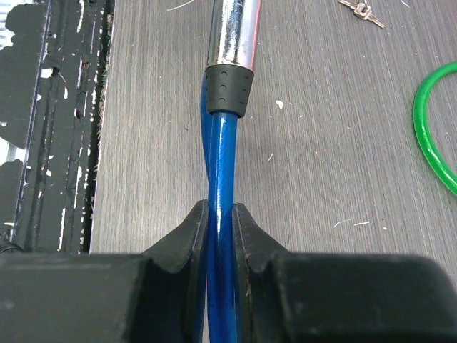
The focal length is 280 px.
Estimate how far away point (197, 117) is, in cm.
30.3
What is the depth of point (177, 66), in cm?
31.8
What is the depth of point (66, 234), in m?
0.259
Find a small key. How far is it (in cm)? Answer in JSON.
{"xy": [364, 13], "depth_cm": 35.6}
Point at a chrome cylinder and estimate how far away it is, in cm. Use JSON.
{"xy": [235, 17], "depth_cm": 12.9}
